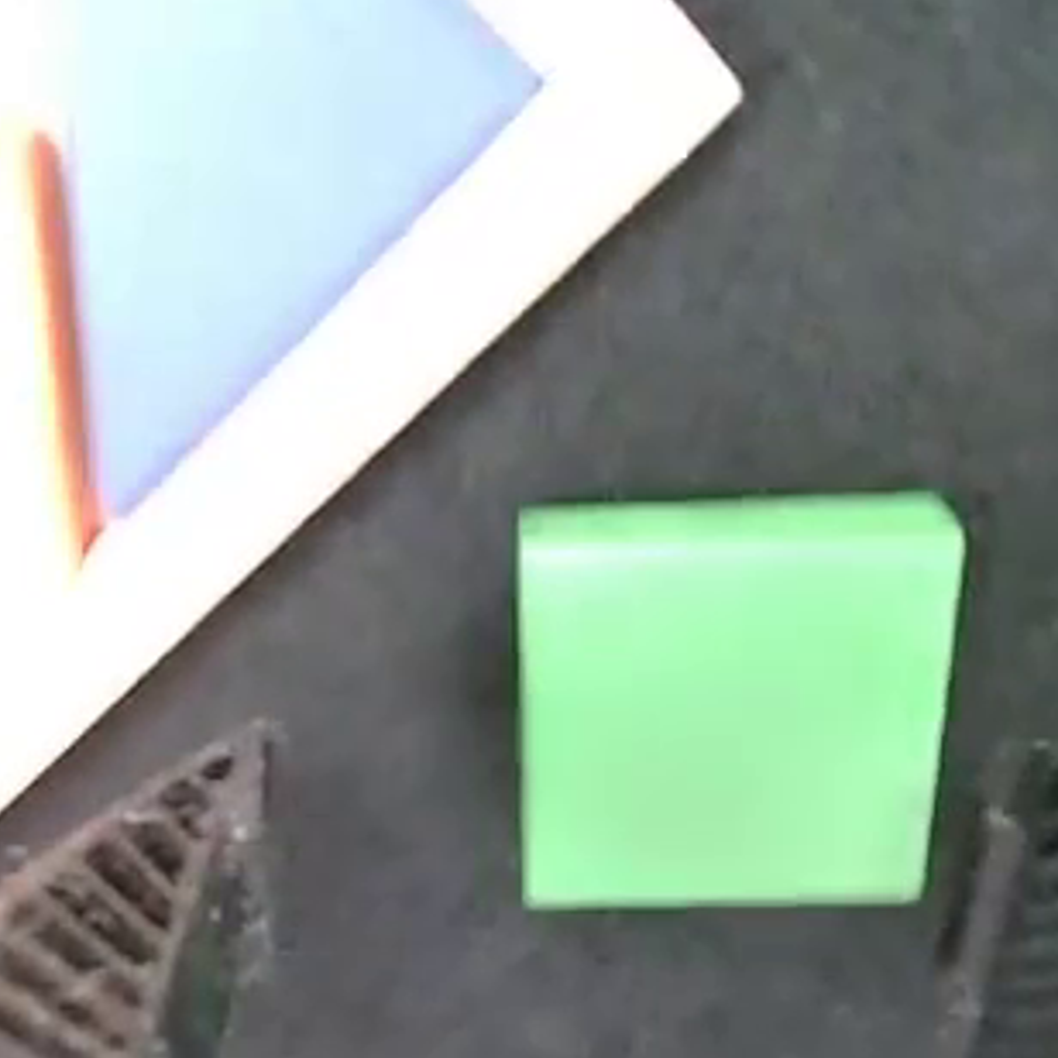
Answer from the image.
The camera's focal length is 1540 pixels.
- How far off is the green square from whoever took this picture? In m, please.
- 0.125 metres
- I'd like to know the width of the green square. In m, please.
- 0.034 metres
